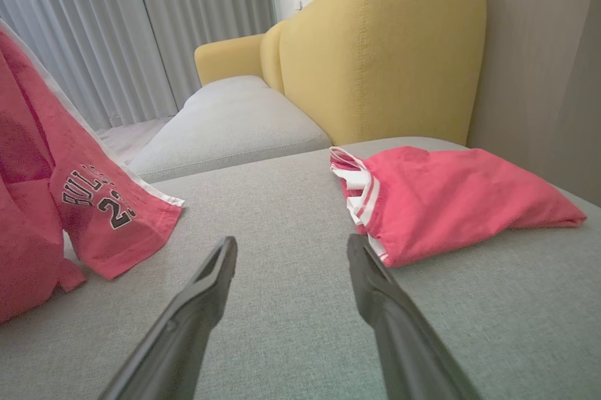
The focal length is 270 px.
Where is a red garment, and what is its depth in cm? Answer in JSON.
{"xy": [434, 200], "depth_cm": 25.5}
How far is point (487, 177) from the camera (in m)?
0.282
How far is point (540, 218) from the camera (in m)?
0.238
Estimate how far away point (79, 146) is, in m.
0.248
